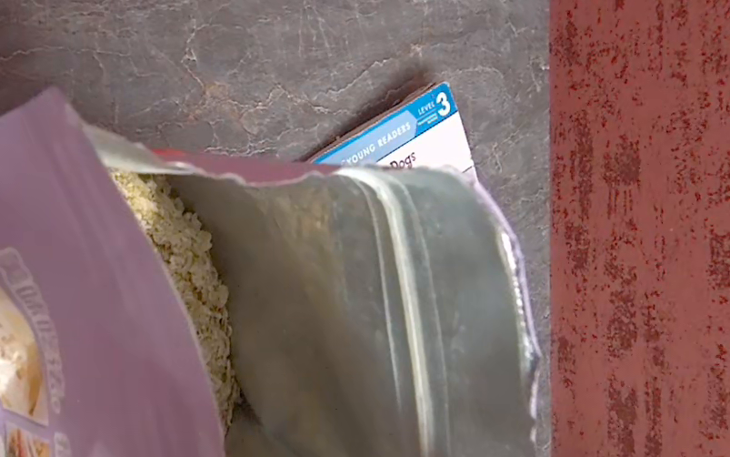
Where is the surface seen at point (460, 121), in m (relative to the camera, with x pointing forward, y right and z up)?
(0.460, 0.061, 0.072)

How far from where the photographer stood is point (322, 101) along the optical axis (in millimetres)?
402

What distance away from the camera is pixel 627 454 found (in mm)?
624

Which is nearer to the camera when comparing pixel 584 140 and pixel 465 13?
pixel 465 13

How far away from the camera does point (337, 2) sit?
1.343 feet

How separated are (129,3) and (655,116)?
0.475 meters

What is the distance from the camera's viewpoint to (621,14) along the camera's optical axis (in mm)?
621

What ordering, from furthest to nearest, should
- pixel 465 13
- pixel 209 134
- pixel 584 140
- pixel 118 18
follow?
1. pixel 584 140
2. pixel 465 13
3. pixel 209 134
4. pixel 118 18

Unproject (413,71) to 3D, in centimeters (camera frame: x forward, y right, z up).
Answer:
(46.5, 3.0, 10.8)

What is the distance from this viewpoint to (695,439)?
0.590 metres

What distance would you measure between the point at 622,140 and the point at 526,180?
4.39 inches

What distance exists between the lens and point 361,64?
0.426 m

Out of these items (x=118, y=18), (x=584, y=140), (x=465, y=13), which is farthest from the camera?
(x=584, y=140)

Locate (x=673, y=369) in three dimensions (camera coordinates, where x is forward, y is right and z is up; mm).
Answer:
(600, 245, -107)

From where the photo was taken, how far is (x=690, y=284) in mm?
589

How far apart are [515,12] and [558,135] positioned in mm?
146

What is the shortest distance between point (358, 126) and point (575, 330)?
0.337 m

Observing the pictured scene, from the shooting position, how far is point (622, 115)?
2.044ft

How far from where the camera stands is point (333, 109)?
41.0 cm

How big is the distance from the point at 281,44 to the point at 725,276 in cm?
40.8

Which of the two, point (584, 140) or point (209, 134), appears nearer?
point (209, 134)

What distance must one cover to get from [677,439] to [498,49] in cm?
33.8
